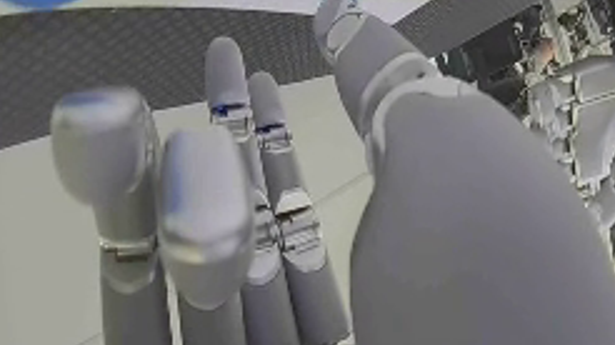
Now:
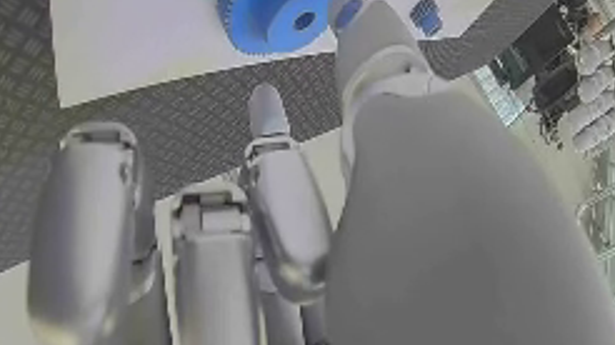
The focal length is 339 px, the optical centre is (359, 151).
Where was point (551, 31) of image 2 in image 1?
[501, 43]
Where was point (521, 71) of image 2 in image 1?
[464, 74]
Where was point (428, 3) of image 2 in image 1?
out of view
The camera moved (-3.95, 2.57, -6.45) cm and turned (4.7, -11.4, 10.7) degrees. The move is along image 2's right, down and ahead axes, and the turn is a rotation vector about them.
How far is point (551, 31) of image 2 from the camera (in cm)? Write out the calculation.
In image 1: (501, 43)
Lens distortion: too large to triangulate
Depth by eye ≈ 158.1 cm
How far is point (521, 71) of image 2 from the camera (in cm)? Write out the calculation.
In image 1: (464, 74)
Lens distortion: too large to triangulate
Depth by eye ≈ 170.3 cm
